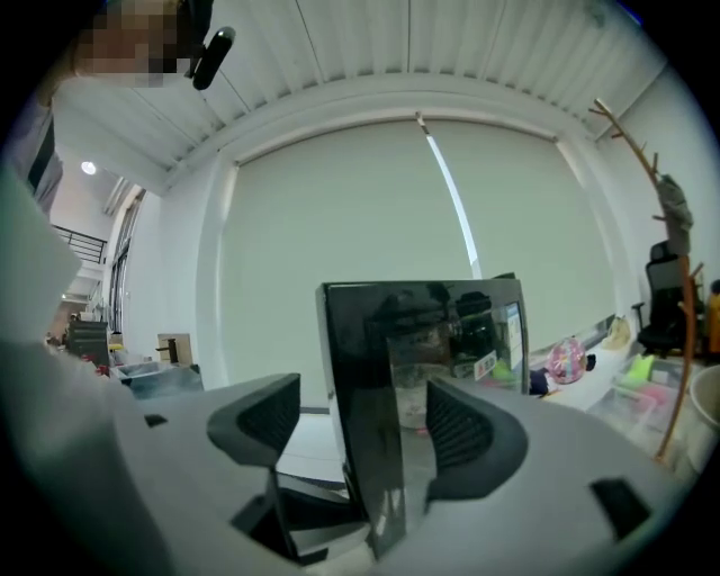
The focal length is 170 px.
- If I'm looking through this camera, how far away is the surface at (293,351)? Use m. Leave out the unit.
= 0.966
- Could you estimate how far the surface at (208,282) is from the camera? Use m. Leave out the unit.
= 0.994
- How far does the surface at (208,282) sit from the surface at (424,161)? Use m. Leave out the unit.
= 1.788
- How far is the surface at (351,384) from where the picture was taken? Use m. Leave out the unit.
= 0.096
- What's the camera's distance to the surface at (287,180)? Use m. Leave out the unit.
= 1.116
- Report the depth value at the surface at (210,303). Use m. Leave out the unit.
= 0.994
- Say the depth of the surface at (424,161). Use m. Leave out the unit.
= 0.997
